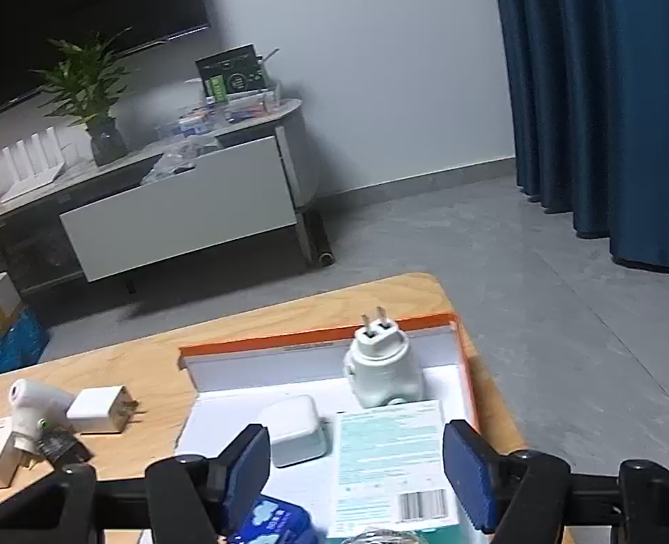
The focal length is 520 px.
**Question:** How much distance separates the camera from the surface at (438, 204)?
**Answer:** 1.70 m

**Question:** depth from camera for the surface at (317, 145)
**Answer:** 1.74 m

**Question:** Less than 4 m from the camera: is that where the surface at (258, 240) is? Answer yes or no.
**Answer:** yes

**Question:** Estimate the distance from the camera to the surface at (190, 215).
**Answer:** 1.29 m

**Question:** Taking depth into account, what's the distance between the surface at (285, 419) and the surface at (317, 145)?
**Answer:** 1.50 m

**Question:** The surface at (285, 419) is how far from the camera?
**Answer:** 0.34 m

